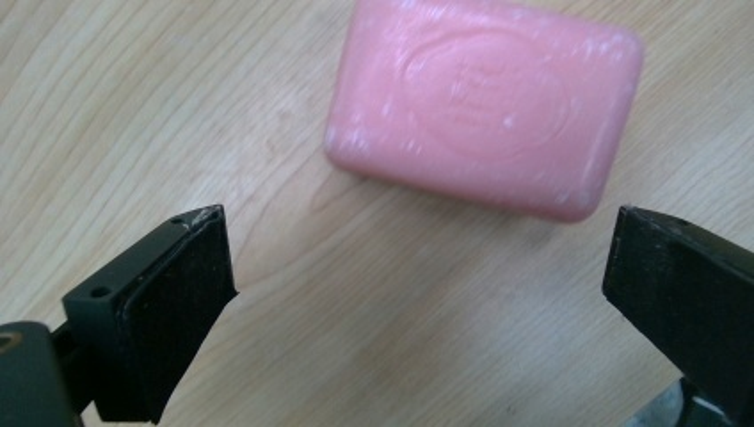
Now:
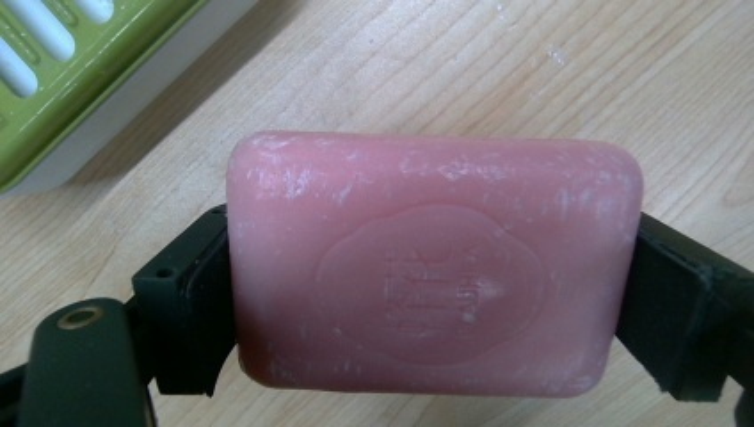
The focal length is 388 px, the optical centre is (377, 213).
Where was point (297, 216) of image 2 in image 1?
moved
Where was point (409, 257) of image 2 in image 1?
moved
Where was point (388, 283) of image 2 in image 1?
moved
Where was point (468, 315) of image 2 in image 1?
moved
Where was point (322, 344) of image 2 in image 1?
moved
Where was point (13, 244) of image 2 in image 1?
out of view
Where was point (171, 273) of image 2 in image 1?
on the gripper
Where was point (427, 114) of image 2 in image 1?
out of view
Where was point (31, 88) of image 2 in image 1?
out of view
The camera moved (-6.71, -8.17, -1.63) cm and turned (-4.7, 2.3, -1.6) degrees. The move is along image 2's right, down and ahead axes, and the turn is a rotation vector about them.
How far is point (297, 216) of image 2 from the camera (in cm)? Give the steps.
In image 1: it moved, so can't triangulate
Depth ≈ 6.9 cm
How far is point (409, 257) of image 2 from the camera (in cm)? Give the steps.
In image 1: it moved, so can't triangulate
Depth ≈ 7.0 cm
